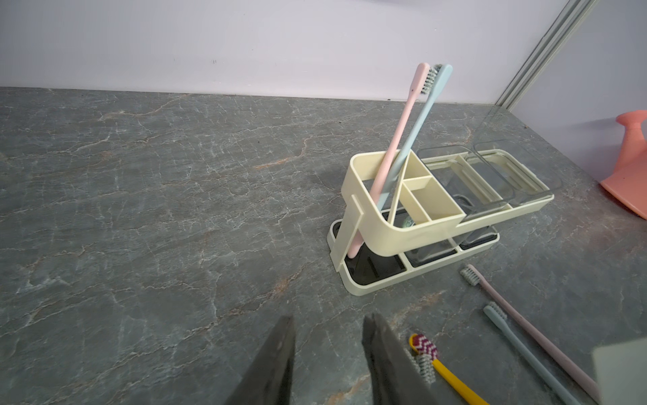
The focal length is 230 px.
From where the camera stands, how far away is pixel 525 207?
226mm

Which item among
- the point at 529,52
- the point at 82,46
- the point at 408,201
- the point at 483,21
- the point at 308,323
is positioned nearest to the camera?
the point at 408,201

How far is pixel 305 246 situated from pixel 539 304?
28.9 cm

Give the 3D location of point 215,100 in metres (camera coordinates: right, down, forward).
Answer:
(-0.201, -0.167, 0.409)

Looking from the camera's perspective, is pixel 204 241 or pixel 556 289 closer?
pixel 204 241

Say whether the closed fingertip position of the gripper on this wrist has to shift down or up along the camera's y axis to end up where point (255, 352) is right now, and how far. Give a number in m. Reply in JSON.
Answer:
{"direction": "down", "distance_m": 0.072}

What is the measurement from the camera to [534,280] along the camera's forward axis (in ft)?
0.964

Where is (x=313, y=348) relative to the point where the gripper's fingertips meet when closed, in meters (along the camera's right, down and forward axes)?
(-0.012, 0.074, 0.108)

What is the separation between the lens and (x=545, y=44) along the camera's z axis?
58.1 cm

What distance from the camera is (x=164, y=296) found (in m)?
0.207

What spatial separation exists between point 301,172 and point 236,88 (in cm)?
25.6

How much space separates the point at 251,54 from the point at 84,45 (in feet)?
0.824

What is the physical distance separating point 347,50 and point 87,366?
556 millimetres

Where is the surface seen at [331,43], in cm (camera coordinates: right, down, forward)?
(0.9, -29.3, 45.4)

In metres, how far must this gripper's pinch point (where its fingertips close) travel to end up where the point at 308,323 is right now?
0.135

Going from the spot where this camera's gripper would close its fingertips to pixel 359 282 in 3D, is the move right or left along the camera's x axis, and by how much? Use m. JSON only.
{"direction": "right", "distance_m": 0.034}

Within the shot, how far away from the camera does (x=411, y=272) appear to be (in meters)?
0.249

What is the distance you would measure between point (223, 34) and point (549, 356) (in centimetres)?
61.4

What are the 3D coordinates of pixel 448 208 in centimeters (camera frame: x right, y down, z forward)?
(10.1, 0.7, 18.8)

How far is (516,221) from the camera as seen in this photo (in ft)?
1.174

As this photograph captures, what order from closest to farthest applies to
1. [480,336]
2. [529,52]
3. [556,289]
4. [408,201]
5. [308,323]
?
[408,201]
[308,323]
[480,336]
[556,289]
[529,52]

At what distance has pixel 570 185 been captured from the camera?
0.459 meters

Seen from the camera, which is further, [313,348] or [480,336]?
[480,336]

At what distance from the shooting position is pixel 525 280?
291 millimetres

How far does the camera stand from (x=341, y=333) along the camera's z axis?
21.5cm

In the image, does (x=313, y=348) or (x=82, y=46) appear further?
(x=82, y=46)

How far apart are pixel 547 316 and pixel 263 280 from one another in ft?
1.084
